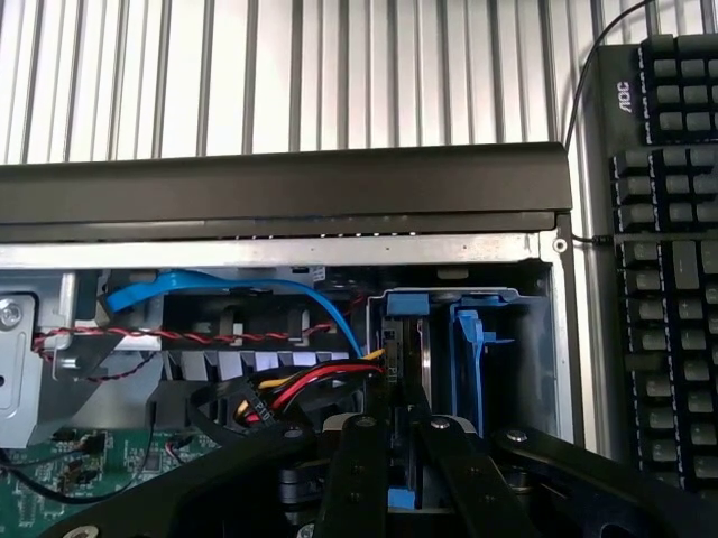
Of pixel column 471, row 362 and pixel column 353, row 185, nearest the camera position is pixel column 353, row 185.
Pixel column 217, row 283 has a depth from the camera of 184 millimeters.
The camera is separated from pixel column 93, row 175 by 181 millimeters.
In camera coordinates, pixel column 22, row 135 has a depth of 389 millimeters.
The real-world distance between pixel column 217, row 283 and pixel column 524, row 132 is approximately 281 millimeters.
